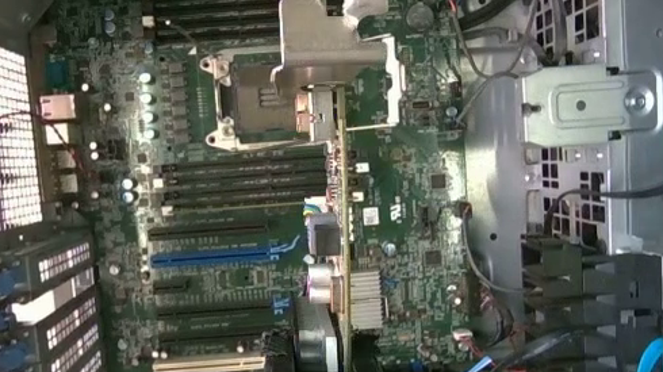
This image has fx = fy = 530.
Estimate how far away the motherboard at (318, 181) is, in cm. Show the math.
True span ≈ 29.9 cm
Endpoints: (66, 198), (465, 172)
Span in the image = √((465 - 66)² + (198 - 172)²) = 400 px
Distance from the camera = focal length · true span / span in the image = 530 · 29.9 / 400 = 39.6 cm
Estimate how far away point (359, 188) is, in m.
0.395
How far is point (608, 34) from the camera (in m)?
0.326
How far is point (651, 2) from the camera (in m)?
0.322
